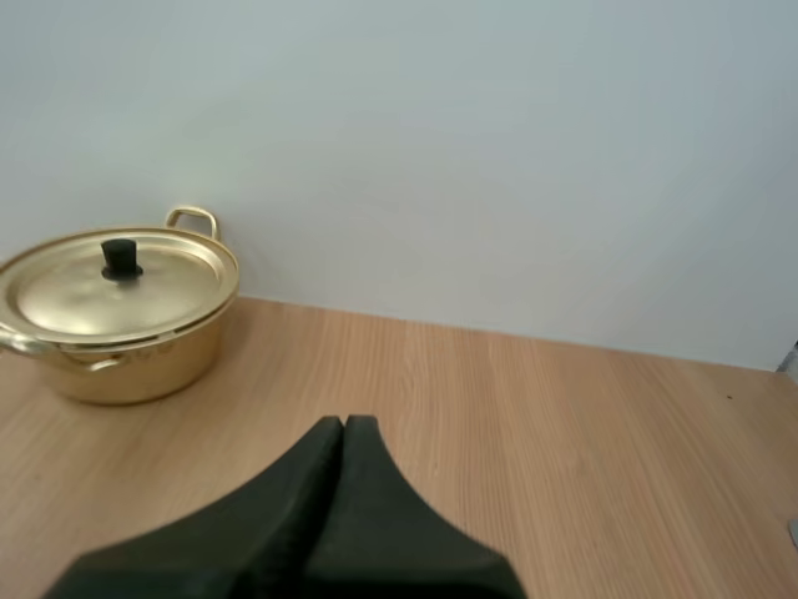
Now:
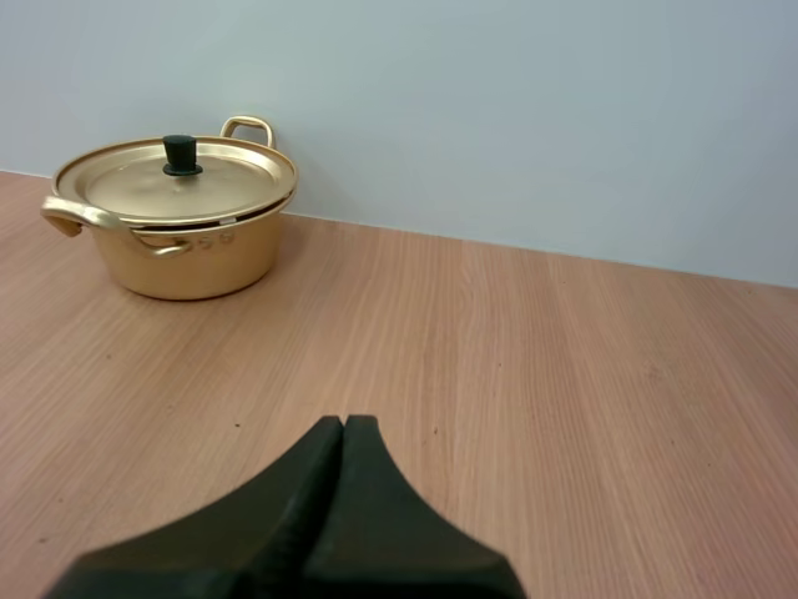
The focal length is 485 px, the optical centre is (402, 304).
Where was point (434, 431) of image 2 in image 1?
hidden
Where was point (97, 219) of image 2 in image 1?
[26, 347]
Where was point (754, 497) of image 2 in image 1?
out of view
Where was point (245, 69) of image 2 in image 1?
[189, 162]
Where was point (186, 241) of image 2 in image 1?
[123, 355]
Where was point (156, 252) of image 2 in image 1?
[91, 368]
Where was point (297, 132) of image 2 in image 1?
[242, 220]
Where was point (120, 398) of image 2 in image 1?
[46, 529]
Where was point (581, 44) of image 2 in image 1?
[511, 151]
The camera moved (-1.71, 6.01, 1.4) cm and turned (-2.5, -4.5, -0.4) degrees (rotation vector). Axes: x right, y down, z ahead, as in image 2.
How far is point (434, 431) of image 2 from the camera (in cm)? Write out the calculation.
In image 1: hidden, so can't triangulate
Depth by eye ≈ 28.5 cm
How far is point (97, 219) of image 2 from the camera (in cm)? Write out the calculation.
In image 1: (26, 347)
Lens distortion: small
Corrected for the turn = (26, 347) rotated by (2.5, 4.5, 0.4) degrees = (84, 322)
Disparity in y = 322 − 219 = 103 px
Pixels from centre = 322 − 304 = 18 px
Depth = (focal length × move down − pixels from centre × move ahead) ÷ disparity = (485 × 6.01 − 18 × 1.4) ÷ 103 = (2914.85 − 25.2) ÷ 103 = 2889.65 ÷ 103 = 28.1 cm
